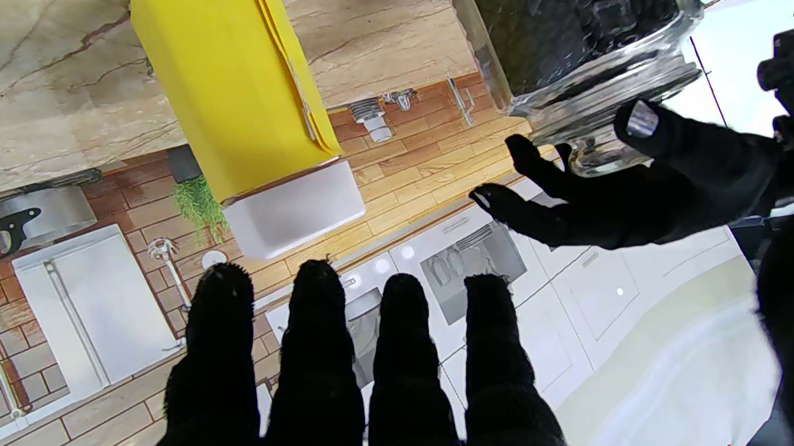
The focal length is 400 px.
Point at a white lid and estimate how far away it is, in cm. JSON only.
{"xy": [295, 215], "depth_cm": 19.1}
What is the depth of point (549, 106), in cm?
22.6
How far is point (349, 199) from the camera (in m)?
0.20
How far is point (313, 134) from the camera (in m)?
0.19
